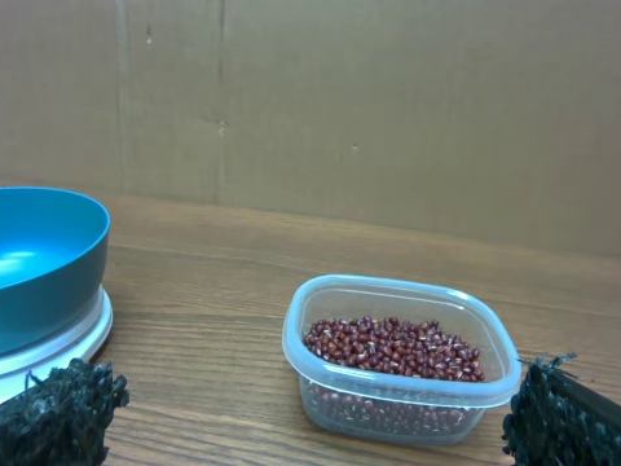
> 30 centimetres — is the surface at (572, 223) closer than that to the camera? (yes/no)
No
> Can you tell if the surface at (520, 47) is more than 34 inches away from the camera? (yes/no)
No
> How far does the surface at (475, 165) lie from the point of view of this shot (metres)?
Seen from the camera, the surface at (475, 165) lies at a depth of 0.578 metres.
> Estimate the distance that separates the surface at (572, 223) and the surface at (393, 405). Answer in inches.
In the real scene, the surface at (572, 223) and the surface at (393, 405) are separated by 19.1 inches, point to point.
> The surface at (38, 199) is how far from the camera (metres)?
The estimated depth of the surface at (38, 199) from the camera is 0.368 metres.
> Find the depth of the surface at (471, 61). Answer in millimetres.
Looking through the camera, the surface at (471, 61) is about 523 millimetres away.
